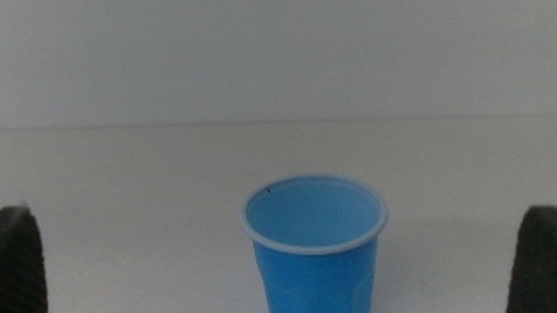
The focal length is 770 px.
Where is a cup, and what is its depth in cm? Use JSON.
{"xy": [318, 267], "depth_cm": 35.0}
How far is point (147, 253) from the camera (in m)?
0.493
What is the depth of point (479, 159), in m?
0.578
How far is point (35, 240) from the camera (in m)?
0.114
